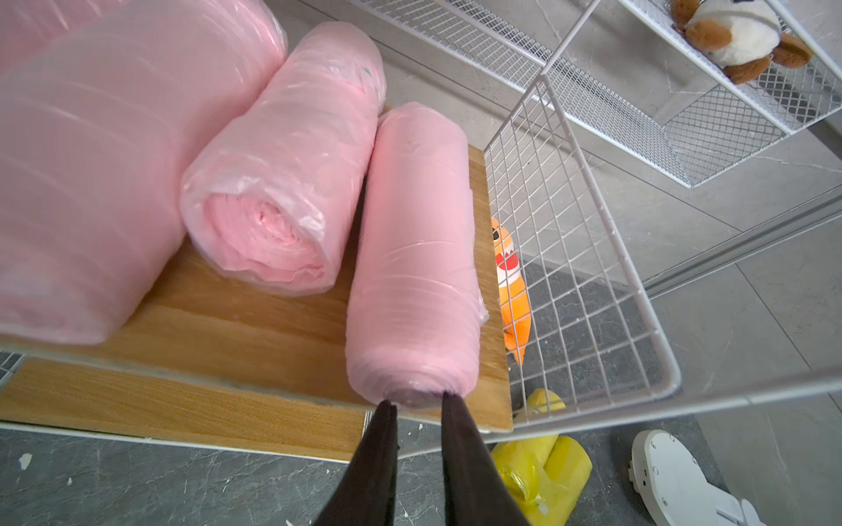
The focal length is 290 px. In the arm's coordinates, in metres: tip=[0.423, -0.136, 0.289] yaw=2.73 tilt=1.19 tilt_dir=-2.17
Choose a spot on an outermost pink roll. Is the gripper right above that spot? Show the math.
Outermost pink roll: pixel (414, 255)
Where the gripper would land: (420, 418)
Error right in the image ≈ -0.014 m
Error up in the image ≈ 0.041 m
Image right, in the arm's axes = (cos(yaw), sin(yaw)) = (cos(2.73), sin(2.73)) = (-0.916, 0.400)
Image up, in the arm's axes = (-sin(yaw), cos(yaw)) = (-0.400, -0.916)
Move = error right × image right + error up × image up = -0.014 × (-0.916, 0.400) + 0.041 × (-0.400, -0.916) = (-0.004, -0.043) m
Target = tip + move = (0.423, -0.136) + (-0.004, -0.043) = (0.419, -0.179) m
Length of the move = √((-0.004)² + (-0.043)²) = 0.043 m
Lined up (within 0.02 m)? 0.043 ≥ 0.02, so no
